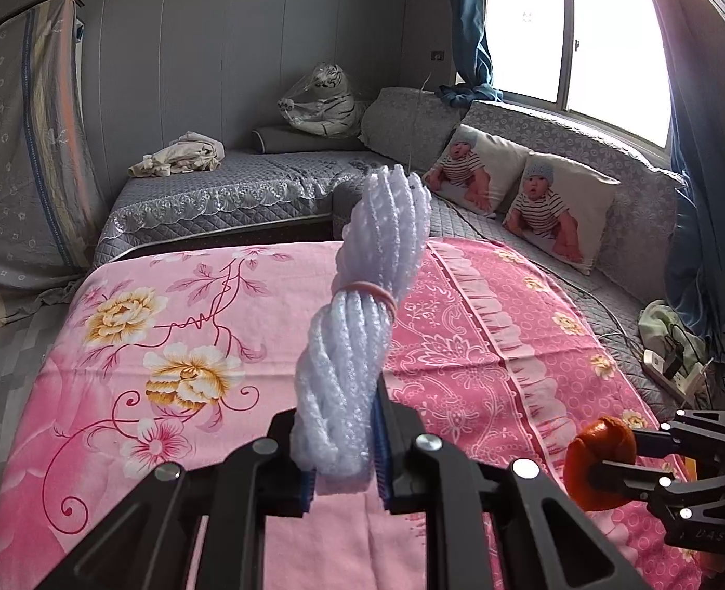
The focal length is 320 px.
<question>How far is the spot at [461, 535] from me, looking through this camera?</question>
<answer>About 4.9 cm</answer>
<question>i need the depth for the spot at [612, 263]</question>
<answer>About 90.9 cm</answer>
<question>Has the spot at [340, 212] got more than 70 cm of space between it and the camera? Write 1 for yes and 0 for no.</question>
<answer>1</answer>
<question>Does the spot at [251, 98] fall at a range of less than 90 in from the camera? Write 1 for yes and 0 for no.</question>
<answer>1</answer>
